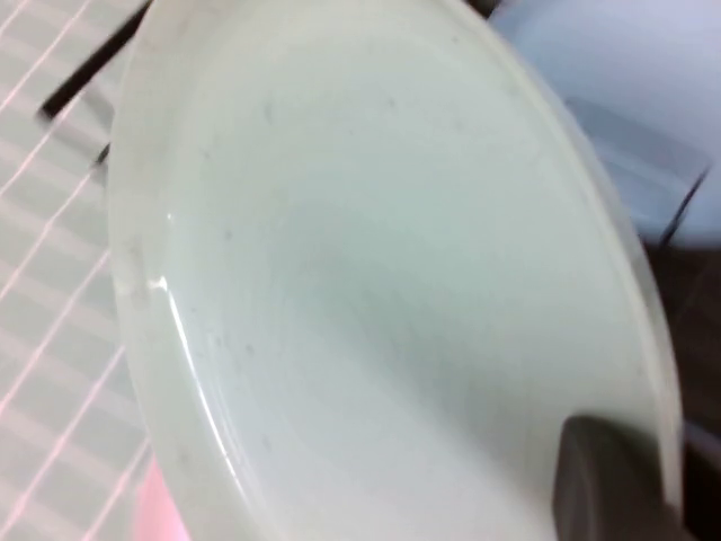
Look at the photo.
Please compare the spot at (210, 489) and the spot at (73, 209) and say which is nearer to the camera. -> spot at (210, 489)
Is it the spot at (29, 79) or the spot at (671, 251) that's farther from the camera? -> spot at (29, 79)
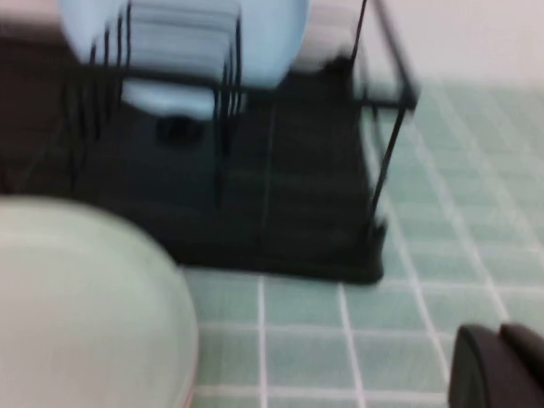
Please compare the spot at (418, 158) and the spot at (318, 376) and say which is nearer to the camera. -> spot at (318, 376)
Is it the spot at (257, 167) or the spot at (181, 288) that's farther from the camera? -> spot at (257, 167)
